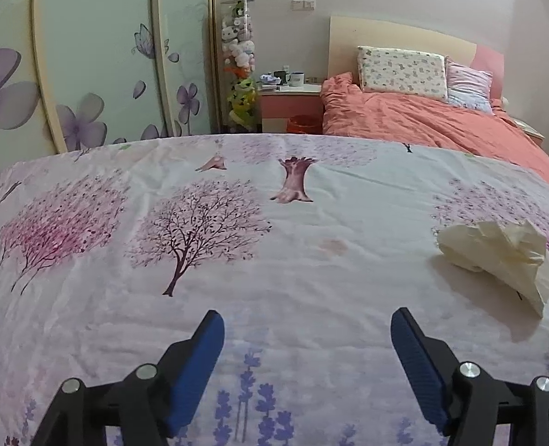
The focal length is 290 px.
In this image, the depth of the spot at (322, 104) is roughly 173.0 cm.
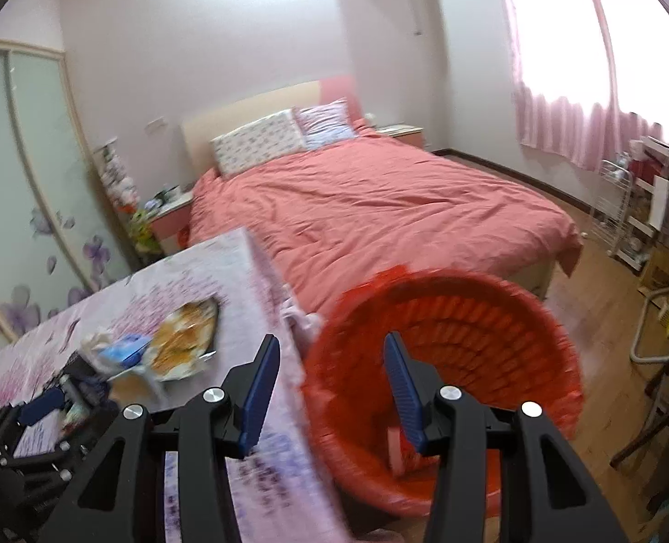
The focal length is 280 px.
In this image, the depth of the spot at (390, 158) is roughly 152.4 cm.
